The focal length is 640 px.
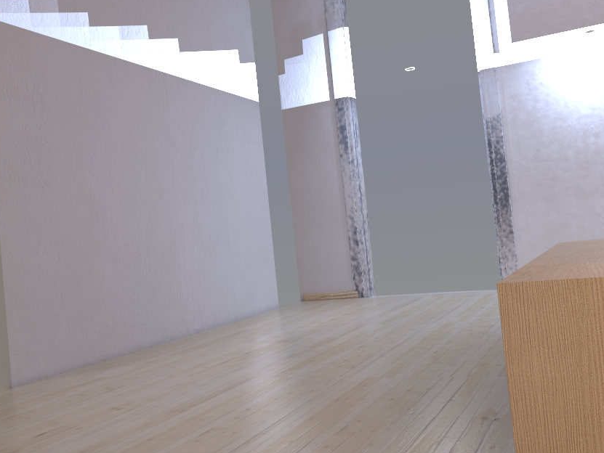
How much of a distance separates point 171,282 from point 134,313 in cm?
30

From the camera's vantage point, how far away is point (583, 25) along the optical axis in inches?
133

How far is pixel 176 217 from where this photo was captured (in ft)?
10.4

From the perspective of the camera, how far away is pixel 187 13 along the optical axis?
345cm

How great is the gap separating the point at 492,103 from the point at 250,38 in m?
1.55

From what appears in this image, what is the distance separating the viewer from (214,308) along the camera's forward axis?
11.2ft

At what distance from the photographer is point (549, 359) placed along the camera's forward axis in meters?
1.02

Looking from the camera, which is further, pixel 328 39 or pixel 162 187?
pixel 328 39

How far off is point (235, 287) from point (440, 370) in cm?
193

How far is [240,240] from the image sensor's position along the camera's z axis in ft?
12.2

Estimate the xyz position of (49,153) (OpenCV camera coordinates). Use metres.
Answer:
(-0.98, -0.28, 2.49)

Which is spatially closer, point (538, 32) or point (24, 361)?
point (24, 361)

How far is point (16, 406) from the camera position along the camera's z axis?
1.94 m

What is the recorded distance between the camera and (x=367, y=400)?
1.59 meters

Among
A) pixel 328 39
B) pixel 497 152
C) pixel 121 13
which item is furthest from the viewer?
pixel 328 39

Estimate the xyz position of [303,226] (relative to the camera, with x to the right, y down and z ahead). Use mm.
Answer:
(10, 2, 4336)

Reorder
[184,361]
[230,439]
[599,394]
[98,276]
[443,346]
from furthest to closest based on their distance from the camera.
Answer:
1. [98,276]
2. [184,361]
3. [443,346]
4. [230,439]
5. [599,394]

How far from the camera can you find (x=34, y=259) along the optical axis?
2.38m

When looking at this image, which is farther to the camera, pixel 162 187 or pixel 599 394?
pixel 162 187

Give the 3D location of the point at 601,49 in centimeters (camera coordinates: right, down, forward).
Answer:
(165, -98, 353)

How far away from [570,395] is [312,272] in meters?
3.33

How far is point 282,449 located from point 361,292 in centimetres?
291

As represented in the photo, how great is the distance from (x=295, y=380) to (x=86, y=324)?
108 centimetres
